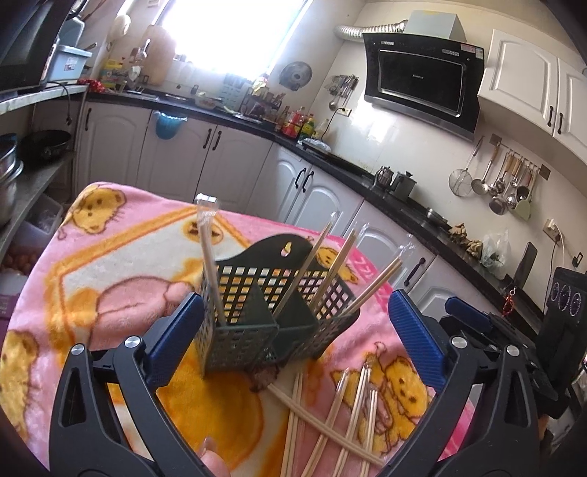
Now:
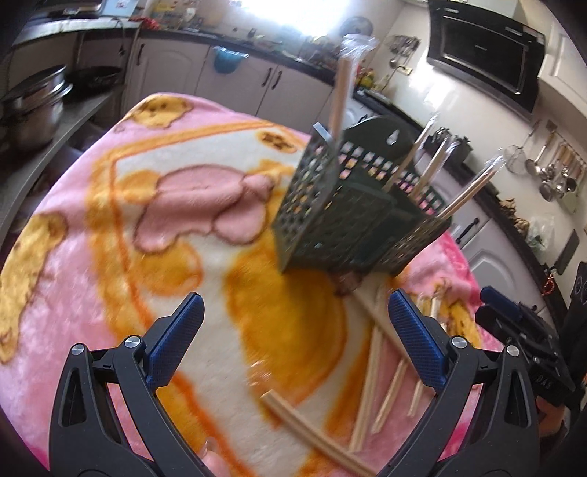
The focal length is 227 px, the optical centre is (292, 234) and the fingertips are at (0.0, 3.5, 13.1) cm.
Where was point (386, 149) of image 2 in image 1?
[281, 261]
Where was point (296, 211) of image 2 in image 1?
[202, 334]
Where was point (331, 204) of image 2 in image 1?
[219, 341]
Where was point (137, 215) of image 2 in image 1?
[86, 337]
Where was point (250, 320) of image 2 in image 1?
[181, 419]
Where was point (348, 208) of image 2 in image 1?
[237, 339]
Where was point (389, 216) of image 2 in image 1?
[280, 333]
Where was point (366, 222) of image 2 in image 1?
[259, 341]
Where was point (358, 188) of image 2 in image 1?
[237, 328]
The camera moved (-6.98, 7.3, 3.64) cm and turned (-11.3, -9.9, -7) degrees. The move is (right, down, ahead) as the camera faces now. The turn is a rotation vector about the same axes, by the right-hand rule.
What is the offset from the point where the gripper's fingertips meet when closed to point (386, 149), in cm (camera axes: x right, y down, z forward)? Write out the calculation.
In image 1: (281, 261)
Lens distortion: too large to triangulate
Estimated depth ≈ 21.7 cm
Right of the camera ≈ 10.0 cm
Down from the camera ≈ -9.1 cm
Offset = (right, down, depth) - fingertips = (10.0, -9.1, 21.7) - (0.0, 3.5, 13.1) = (10.0, -12.6, 8.6) cm
Between the fingers? no
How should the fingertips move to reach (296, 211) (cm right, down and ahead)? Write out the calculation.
In image 1: (202, 334)
Lens distortion: too large to triangulate
Estimated depth ≈ 20.1 cm
Right of the camera = (x - centre x) × depth / focal length = (296 - 292) × 20.1 / 227 = 0.4 cm
Down from the camera = (y - centre y) × depth / focal length = (211 - 234) × 20.1 / 227 = -2.0 cm
Offset = (right, down, depth) - fingertips = (0.4, -2.0, 20.1) - (0.0, 3.5, 13.1) = (0.4, -5.5, 7.0) cm
Between the fingers? no
